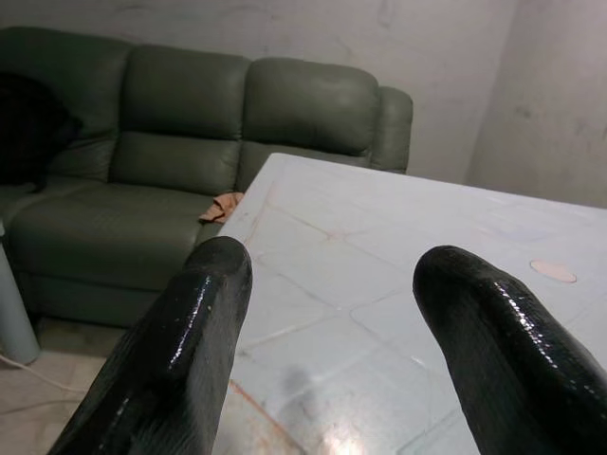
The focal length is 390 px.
Which of the surface at column 490, row 301 and the surface at column 8, row 262 is the camera farther from? Reply in plain English.

Measured from the camera, the farther of the surface at column 490, row 301 and the surface at column 8, row 262 is the surface at column 8, row 262.

Tell me how far into the scene the surface at column 211, row 439 sits, measured from the camera. Reply in plain English.

The surface at column 211, row 439 appears at a camera distance of 7.2 cm.

The surface at column 535, row 354 or the surface at column 302, row 206: which one is farther away from the camera? Reply in plain English.

Of the pair the surface at column 535, row 354 and the surface at column 302, row 206, the one farther out is the surface at column 302, row 206.

Please report the distance between the lens and the surface at column 220, row 371. Reply in plain English.

Relative to the camera, the surface at column 220, row 371 sits at a depth of 7.5 cm.

